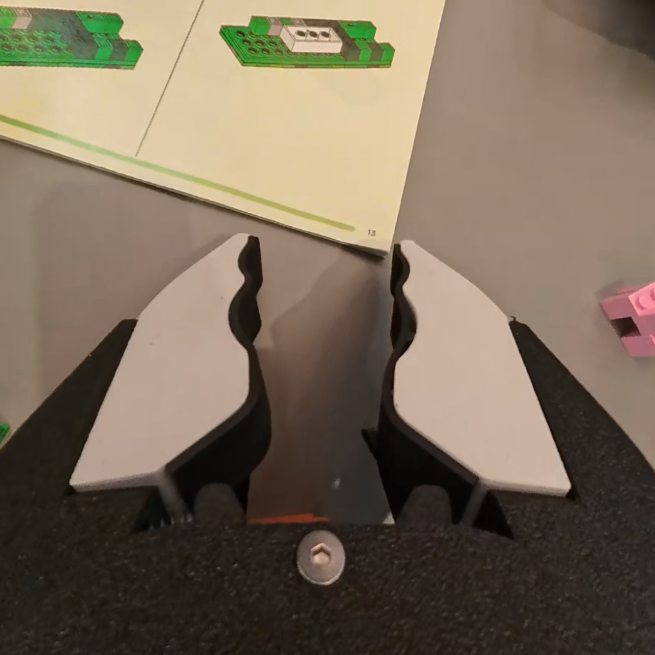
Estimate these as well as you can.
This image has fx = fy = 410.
distance between the spot at (x=174, y=366) and the spot at (x=406, y=352) (cm) = 4.6
distance between the spot at (x=409, y=432) and the spot at (x=164, y=166) (cm) = 12.4
distance between the spot at (x=153, y=125) and the spot at (x=483, y=74) (cm) = 14.2
depth reading for the spot at (x=174, y=366) (cm) = 8.2
the spot at (x=483, y=74) z distance from camera (cm) = 17.0
